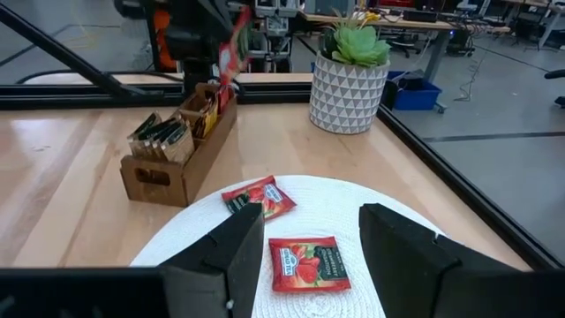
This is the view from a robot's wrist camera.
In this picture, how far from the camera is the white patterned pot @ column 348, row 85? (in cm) The depth is 47cm.
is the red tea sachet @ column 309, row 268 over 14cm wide No.
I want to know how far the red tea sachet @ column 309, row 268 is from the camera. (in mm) Roughly 284mm.
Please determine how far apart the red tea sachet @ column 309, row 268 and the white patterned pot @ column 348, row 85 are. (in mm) Approximately 307mm.
